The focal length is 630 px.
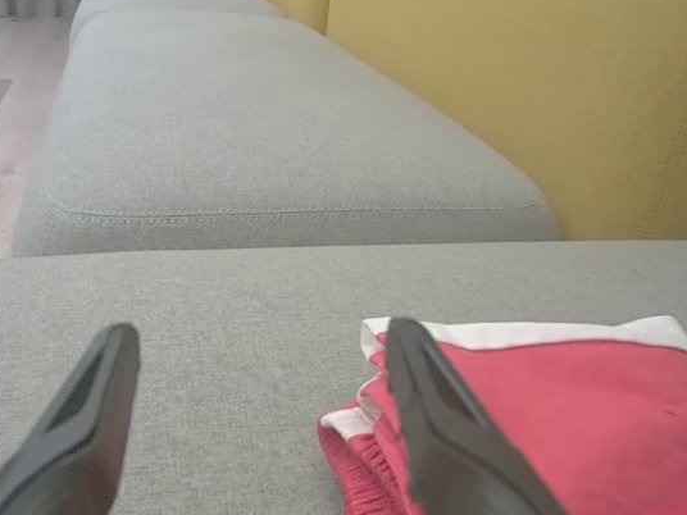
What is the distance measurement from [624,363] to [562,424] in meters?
0.042

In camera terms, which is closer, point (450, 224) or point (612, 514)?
point (612, 514)

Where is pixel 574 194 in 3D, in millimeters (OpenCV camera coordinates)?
(257, -71, 747)

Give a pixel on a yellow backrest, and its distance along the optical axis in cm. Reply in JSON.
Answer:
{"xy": [656, 40], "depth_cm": 65.0}

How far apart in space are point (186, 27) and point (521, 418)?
114.7 centimetres

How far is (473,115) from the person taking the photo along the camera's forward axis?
93.9 centimetres

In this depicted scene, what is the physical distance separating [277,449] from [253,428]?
15mm

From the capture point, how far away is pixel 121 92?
0.774 m

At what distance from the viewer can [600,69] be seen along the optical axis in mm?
714

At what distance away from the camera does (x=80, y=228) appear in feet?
1.753

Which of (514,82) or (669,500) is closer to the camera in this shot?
(669,500)

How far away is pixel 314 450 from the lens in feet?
0.844

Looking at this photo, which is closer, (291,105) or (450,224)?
(450,224)

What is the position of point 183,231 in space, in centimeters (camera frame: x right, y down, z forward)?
(-14.5, -2.4, 55.5)

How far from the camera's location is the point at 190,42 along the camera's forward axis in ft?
3.443

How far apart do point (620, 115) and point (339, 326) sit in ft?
1.586

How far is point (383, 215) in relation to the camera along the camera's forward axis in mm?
621

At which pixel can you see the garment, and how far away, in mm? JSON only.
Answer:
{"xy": [628, 491], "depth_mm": 200}

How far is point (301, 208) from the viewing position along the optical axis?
597 mm
